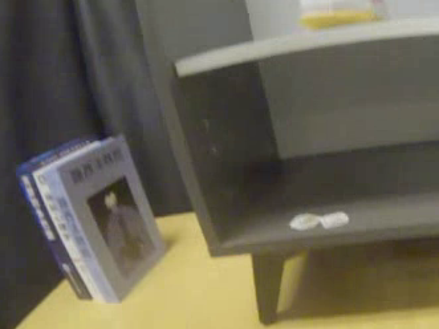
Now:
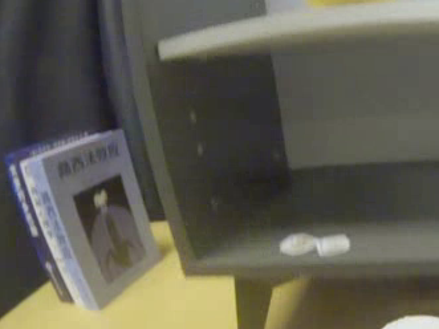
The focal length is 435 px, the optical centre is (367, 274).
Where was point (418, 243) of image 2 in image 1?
[405, 214]
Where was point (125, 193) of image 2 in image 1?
[131, 193]
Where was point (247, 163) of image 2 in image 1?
[249, 158]
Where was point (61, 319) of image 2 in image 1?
[82, 314]
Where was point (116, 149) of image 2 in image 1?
[119, 154]
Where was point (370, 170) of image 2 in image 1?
[354, 156]
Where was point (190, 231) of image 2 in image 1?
[213, 217]
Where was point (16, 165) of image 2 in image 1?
[29, 175]
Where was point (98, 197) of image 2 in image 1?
[108, 198]
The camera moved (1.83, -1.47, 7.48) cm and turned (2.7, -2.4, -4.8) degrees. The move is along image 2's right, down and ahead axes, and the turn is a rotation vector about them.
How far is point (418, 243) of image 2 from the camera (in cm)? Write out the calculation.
In image 1: (405, 214)
Lens distortion: too large to triangulate
Depth by eye ≈ 33.8 cm
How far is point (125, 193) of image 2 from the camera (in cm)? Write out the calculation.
In image 1: (131, 193)
Lens distortion: too large to triangulate
Depth by eye ≈ 55.6 cm
